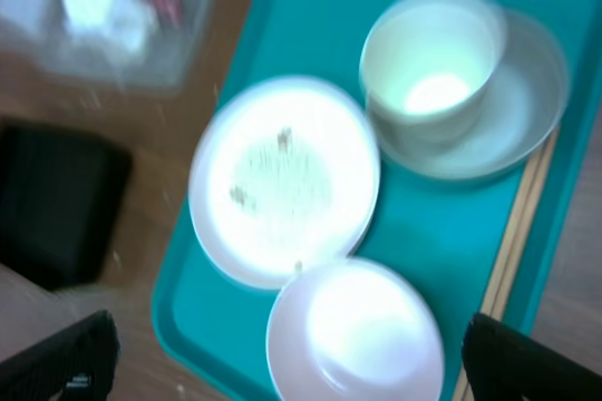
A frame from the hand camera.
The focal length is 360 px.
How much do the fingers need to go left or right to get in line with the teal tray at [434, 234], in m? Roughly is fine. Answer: 0.11m to the right
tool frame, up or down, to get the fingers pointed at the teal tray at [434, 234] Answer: down
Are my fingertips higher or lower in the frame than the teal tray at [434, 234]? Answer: lower
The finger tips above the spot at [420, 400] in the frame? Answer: yes
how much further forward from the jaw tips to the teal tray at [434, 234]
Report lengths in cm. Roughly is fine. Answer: about 17cm
